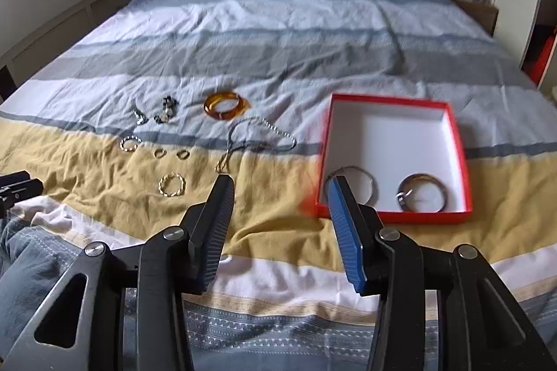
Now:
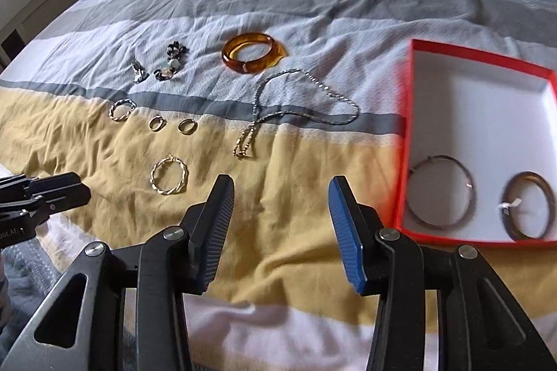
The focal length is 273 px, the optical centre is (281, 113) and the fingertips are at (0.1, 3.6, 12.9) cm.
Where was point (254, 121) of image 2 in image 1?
[228, 150]
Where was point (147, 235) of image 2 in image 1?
[155, 226]
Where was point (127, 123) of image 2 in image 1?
[136, 152]
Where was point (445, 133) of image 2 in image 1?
[355, 152]
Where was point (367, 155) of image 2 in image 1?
[300, 168]
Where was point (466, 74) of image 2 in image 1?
[376, 113]
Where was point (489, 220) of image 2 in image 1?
[388, 206]
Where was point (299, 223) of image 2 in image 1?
[258, 209]
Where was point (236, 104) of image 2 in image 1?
[215, 140]
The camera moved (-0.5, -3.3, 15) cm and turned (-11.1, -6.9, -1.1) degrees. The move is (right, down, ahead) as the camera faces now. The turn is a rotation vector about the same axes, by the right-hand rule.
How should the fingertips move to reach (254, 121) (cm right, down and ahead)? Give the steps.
In image 1: (228, 150)
Lens distortion: too large to triangulate
Depth ≈ 28.1 cm
Right of the camera = (x - centre x) × depth / focal length = (254 - 281) × 28.1 / 273 = -2.8 cm
Down from the camera = (y - centre y) × depth / focal length = (121 - 113) × 28.1 / 273 = 0.8 cm
From the fingertips = (right, down, depth) - fingertips = (-2.8, 0.8, 28.1) - (0.1, 3.6, 12.9) = (-2.9, -2.8, 15.2) cm
Between the fingers? no
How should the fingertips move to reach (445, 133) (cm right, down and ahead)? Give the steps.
In image 1: (355, 152)
Lens distortion: too large to triangulate
Depth ≈ 23.7 cm
Right of the camera ≈ 16.4 cm
Down from the camera ≈ 2.0 cm
From the fingertips = (right, down, depth) - fingertips = (16.4, 2.0, 23.7) - (0.1, 3.6, 12.9) = (16.3, -1.6, 10.8) cm
Between the fingers? no
